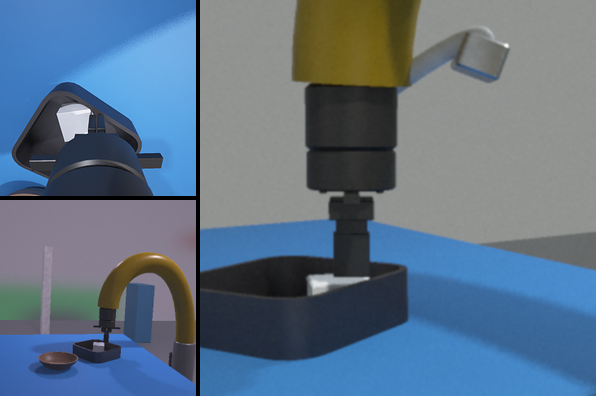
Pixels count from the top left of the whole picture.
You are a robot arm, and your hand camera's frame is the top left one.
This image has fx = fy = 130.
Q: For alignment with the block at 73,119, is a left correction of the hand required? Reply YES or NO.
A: YES
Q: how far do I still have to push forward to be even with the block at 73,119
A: 0.6 centimetres from the fingertips.
